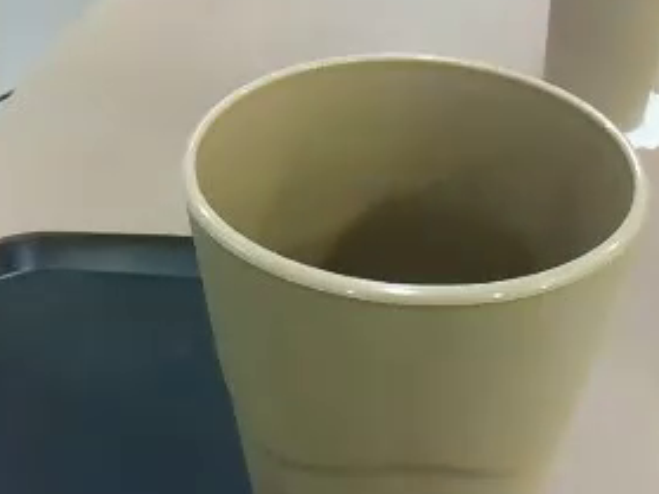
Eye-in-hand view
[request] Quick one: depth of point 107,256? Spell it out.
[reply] Thirty-nine centimetres.
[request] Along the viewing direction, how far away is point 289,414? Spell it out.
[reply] Fifteen centimetres.
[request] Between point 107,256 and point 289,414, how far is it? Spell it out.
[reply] Twenty-five centimetres.
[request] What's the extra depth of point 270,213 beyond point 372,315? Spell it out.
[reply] Seven centimetres.
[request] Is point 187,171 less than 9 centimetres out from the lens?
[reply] No.
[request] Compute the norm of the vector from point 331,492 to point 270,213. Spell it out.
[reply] Six centimetres.
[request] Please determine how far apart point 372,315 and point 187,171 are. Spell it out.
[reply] Five centimetres.
